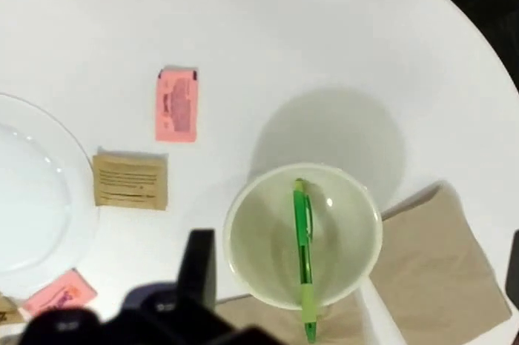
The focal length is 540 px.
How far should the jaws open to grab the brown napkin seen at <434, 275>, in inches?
4.2 inches
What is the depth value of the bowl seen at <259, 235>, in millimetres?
493 millimetres
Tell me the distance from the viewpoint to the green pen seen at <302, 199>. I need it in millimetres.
478 millimetres
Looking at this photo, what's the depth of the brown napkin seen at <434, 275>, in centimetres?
53.9 centimetres
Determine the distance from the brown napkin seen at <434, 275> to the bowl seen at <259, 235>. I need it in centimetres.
18.4 centimetres
